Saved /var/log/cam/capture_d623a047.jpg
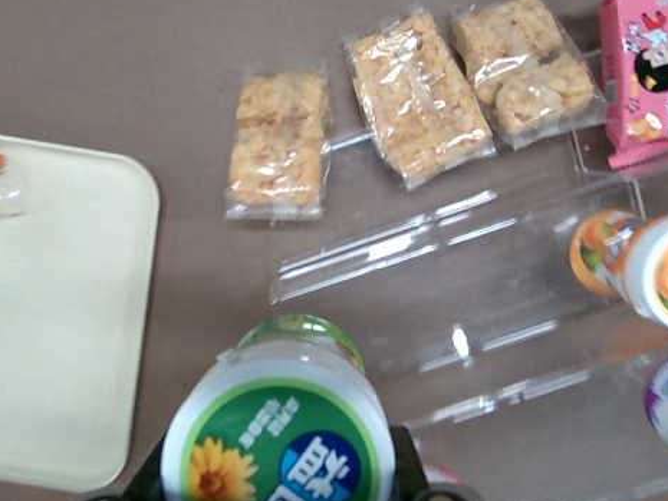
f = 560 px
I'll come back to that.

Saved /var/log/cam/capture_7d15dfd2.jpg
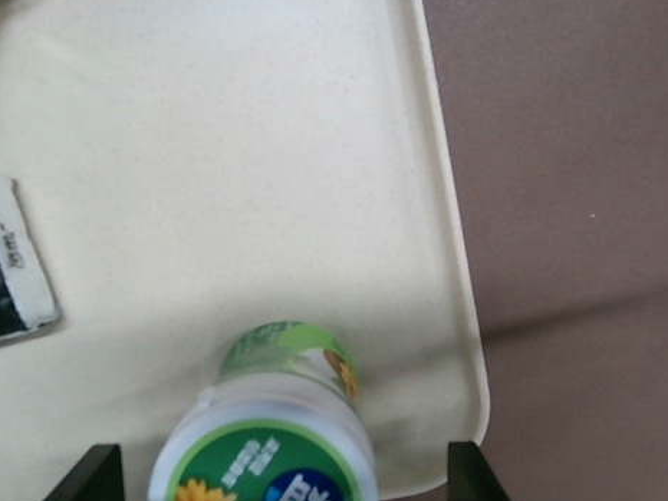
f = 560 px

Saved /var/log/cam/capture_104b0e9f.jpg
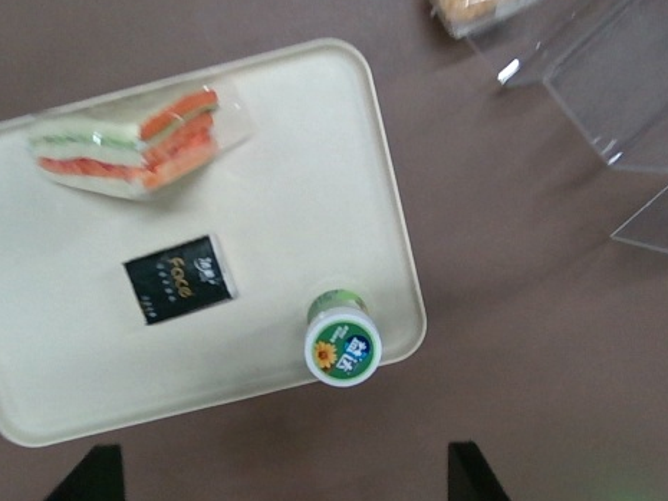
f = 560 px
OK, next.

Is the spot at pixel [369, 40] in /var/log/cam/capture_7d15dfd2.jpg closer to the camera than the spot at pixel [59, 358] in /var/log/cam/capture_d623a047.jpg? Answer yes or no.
yes
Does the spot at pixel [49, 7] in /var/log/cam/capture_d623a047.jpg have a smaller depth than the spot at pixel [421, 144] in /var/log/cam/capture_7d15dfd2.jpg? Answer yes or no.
no
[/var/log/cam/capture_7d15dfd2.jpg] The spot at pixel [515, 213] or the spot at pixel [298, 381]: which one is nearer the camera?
the spot at pixel [298, 381]
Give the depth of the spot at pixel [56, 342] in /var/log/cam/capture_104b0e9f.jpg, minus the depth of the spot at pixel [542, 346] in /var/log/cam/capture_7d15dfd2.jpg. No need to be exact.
10 inches
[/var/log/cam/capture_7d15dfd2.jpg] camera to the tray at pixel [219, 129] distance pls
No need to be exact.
8 inches
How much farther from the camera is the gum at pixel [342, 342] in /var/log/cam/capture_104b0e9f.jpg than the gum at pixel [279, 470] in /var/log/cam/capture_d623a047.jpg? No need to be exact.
10 inches
